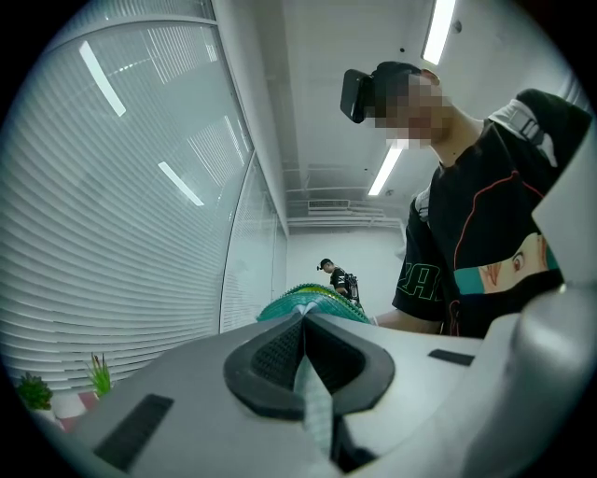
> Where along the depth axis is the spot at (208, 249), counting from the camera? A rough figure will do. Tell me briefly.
It's 62 centimeters away.
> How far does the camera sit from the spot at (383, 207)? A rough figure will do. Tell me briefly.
Maybe 306 centimeters.
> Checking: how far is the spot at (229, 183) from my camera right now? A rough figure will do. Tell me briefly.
81 centimeters, roughly.
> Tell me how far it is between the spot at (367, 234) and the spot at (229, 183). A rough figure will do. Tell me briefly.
About 329 centimeters, straight-line.
